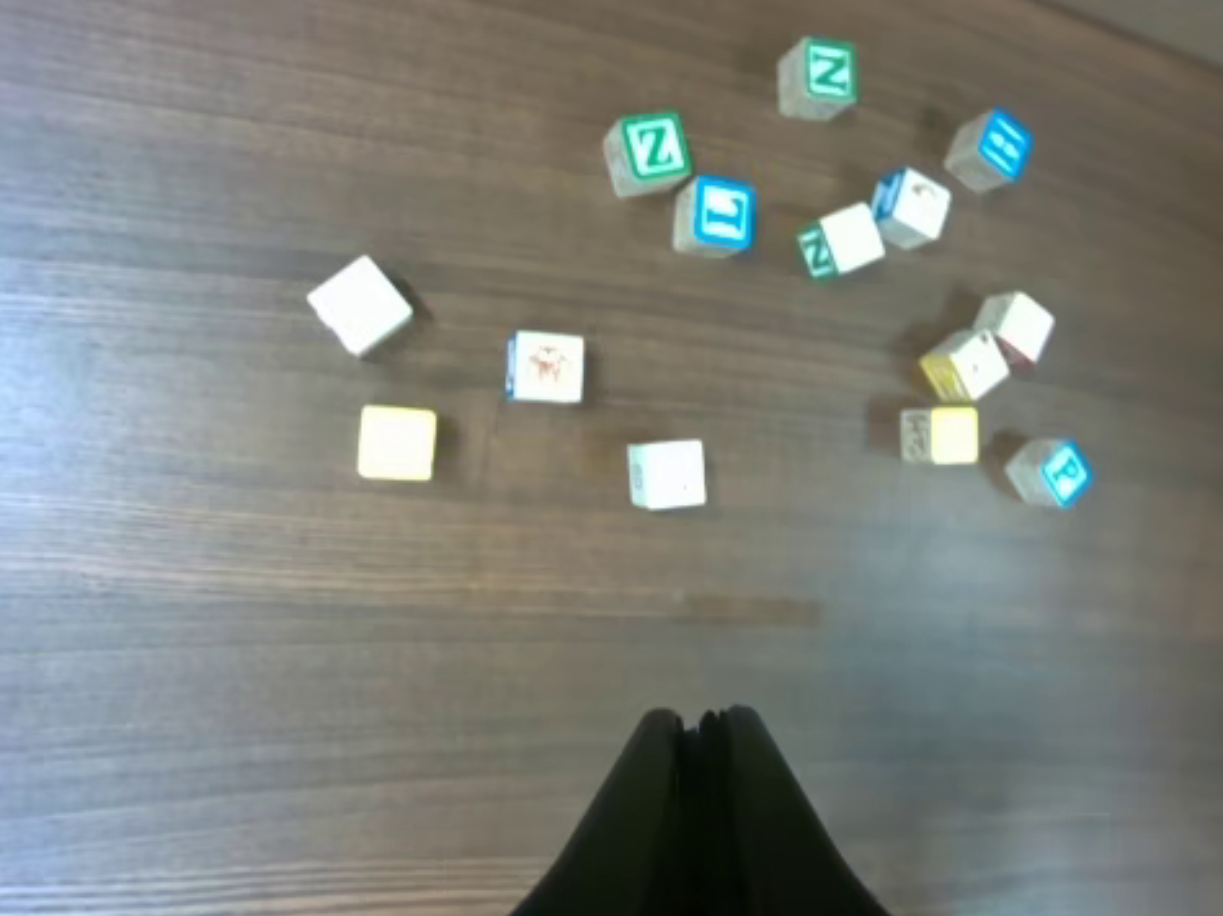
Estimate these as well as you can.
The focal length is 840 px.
> If the gripper ignored the item closer to the image's bottom edge, which of the yellow cube at pixel (398, 429) or the pale wooden cube at pixel (643, 145) would it pick?
the pale wooden cube
> Which way could the pale wooden cube at pixel (643, 145) slide in the image and risk hitting the yellow cube at pixel (398, 429), left or right?
left
> If an outpainting tool extended the scene outward past the pale wooden cube at pixel (643, 145), away from the white cube at pixel (357, 300), which border would grow, right or left?
right
> If each object's y is its pixel distance from the top edge of the image, which is farther from zero, the pale wooden cube at pixel (643, 145) or the white cube at pixel (357, 300)?
the white cube
